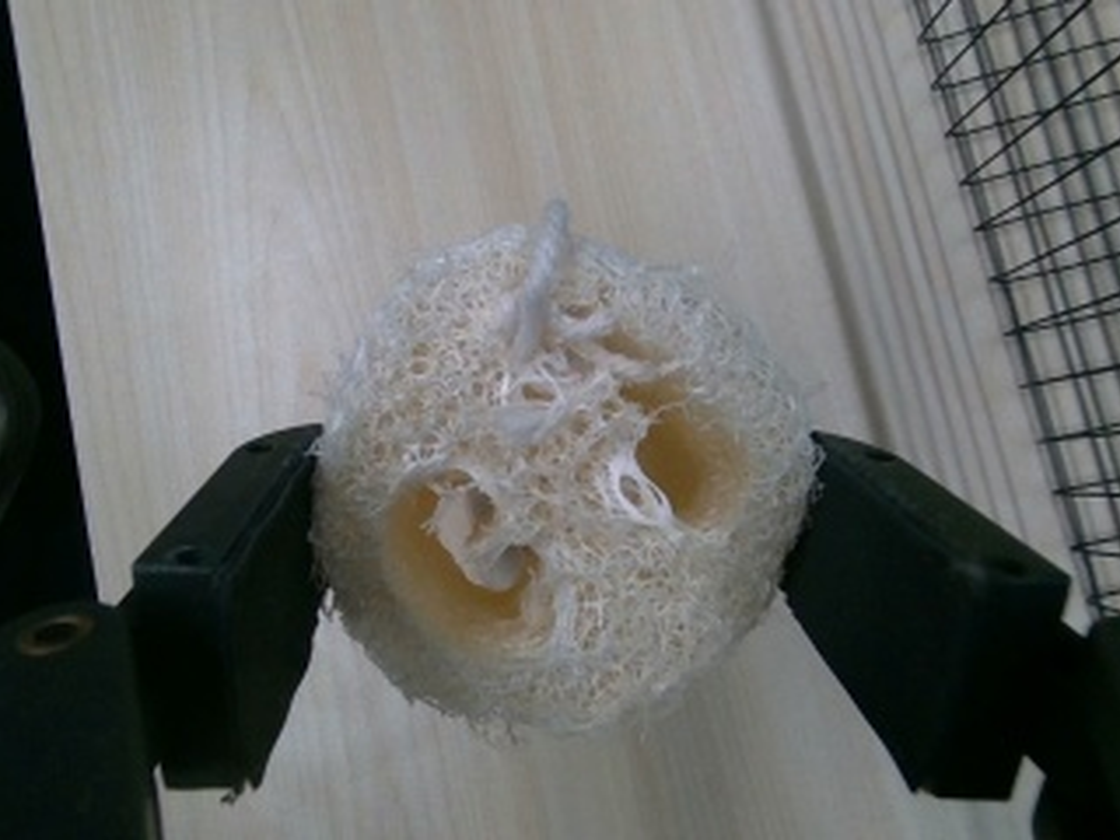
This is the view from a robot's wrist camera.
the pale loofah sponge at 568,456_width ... 0.05 meters
